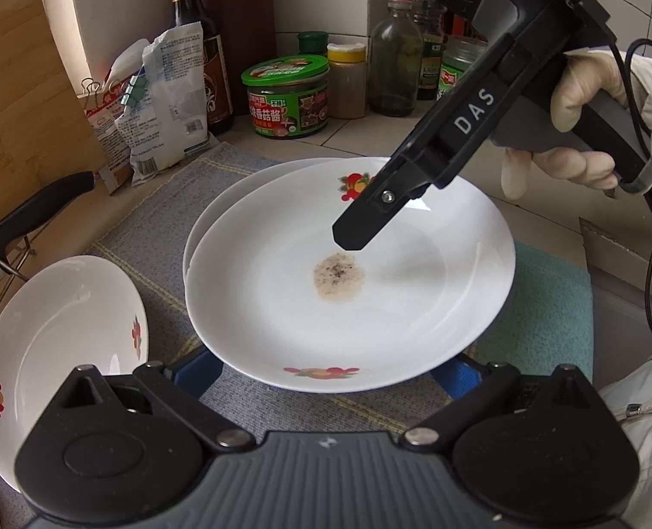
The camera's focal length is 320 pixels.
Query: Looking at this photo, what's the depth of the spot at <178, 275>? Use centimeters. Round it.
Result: 22 cm
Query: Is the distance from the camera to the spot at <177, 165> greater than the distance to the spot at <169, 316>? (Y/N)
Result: Y
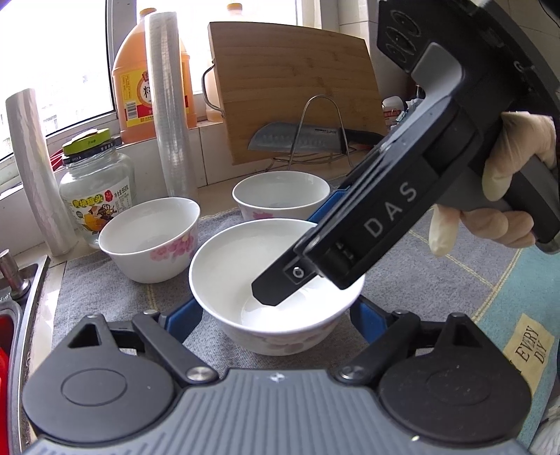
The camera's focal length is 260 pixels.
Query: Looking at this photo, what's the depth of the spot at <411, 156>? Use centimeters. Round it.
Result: 7 cm
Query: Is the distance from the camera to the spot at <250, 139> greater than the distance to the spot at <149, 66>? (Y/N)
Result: Y
